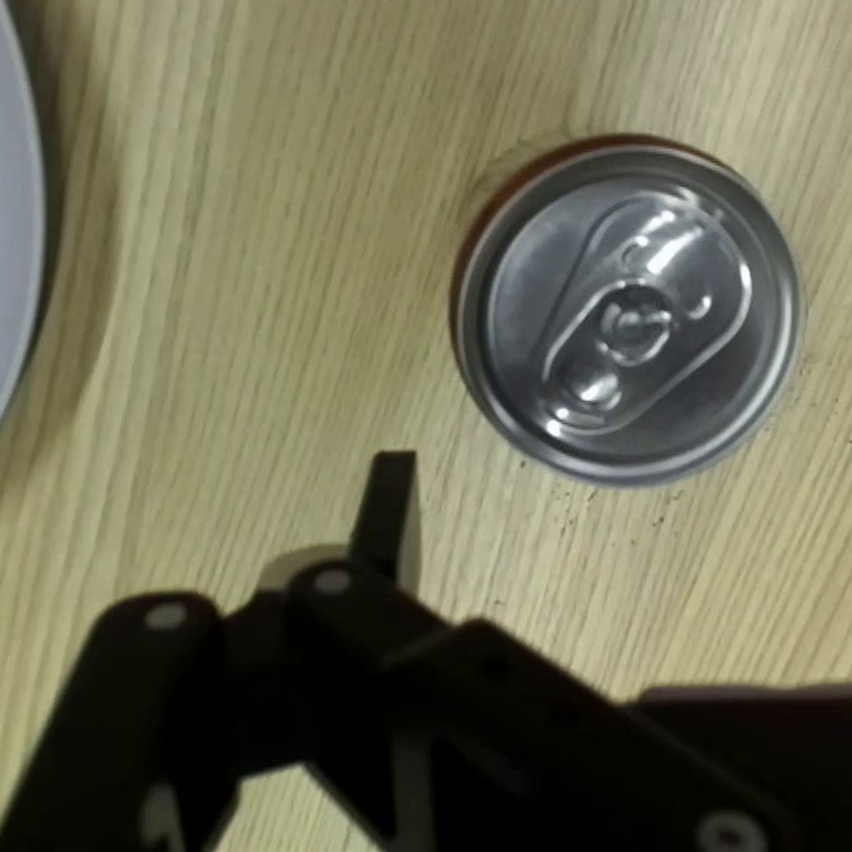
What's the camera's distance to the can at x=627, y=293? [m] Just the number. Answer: 0.15
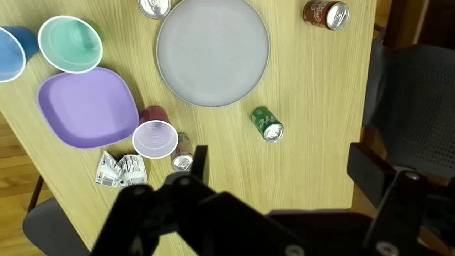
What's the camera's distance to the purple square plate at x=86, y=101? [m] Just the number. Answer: 0.58
